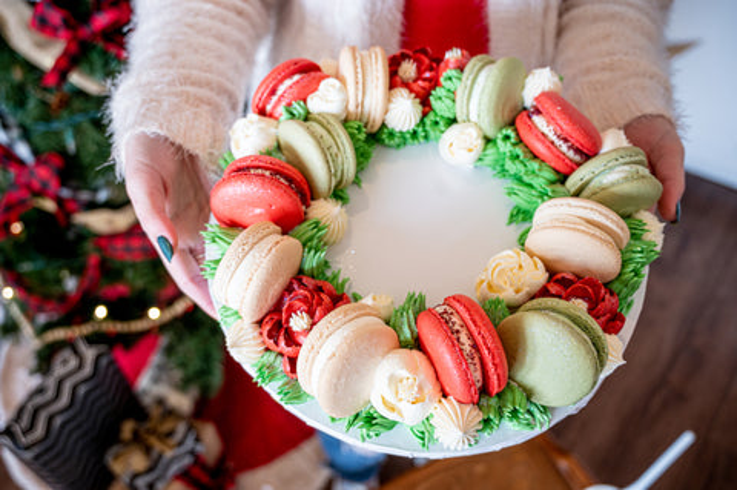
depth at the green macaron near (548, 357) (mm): 322
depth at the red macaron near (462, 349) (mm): 323
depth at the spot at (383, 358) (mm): 327
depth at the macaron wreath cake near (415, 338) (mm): 339
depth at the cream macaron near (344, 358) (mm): 318
